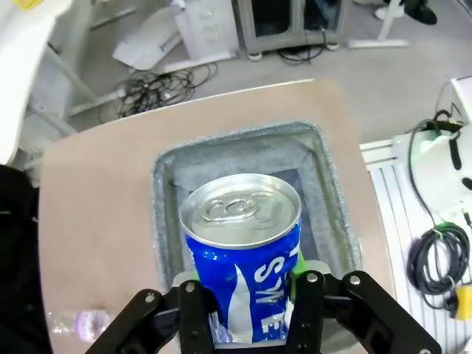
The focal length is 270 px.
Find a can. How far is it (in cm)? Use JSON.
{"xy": [243, 251], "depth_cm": 9.8}
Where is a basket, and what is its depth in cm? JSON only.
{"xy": [236, 140], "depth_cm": 34.7}
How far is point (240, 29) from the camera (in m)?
1.42
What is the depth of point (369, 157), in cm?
52.6
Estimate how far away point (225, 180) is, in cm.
12.5
